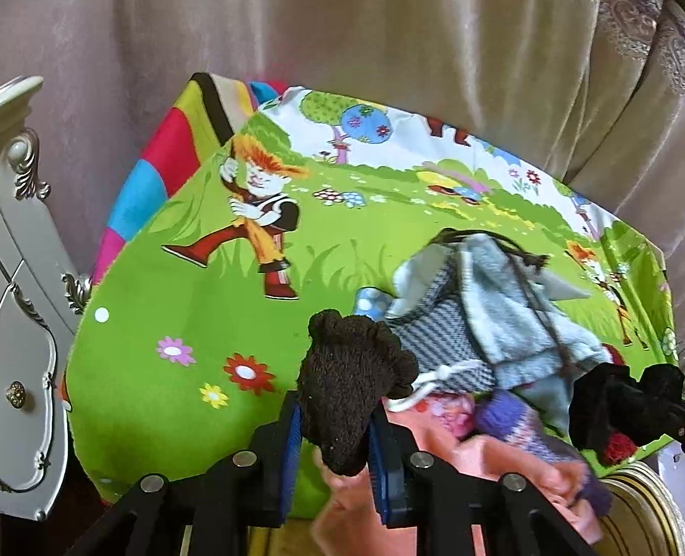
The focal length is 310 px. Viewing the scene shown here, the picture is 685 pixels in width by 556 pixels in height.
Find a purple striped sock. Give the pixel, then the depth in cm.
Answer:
[528,428], 15.0 cm

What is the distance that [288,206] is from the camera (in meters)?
0.342

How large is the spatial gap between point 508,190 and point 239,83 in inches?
21.20

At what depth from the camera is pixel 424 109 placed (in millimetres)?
539

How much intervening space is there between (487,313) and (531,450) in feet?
0.302

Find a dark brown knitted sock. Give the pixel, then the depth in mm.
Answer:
(351, 378), 102 mm

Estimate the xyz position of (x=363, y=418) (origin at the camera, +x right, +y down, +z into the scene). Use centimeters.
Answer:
(0.7, 4.5, 9.4)

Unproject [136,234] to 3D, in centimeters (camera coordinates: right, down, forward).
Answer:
(-15.3, -3.7, 19.6)

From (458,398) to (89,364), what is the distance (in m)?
0.236

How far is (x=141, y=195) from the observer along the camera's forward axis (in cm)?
20.2

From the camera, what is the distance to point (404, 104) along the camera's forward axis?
0.536 meters

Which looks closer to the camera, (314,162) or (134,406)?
(134,406)

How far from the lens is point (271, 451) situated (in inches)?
3.02

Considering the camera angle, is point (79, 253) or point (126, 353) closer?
point (126, 353)

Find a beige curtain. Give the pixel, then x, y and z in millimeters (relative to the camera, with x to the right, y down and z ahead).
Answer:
(437, 60), at (169, -393, 438)

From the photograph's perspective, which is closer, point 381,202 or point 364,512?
point 364,512

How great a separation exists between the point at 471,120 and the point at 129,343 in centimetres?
66.3

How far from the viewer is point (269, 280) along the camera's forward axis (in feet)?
0.844

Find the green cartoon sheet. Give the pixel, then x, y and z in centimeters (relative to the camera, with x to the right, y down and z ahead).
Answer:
[159, 292], at (-12.4, 0.7, 18.6)

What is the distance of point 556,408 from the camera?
0.203 meters

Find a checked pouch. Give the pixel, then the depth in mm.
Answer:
(442, 343), 181 mm

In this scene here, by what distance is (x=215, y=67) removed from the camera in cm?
40.4
